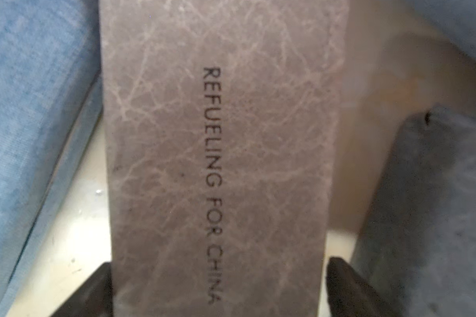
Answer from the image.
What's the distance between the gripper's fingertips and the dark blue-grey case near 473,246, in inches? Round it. 3
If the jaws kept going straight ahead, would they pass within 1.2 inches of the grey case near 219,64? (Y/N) N
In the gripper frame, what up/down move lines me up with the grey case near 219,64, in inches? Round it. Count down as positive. -3
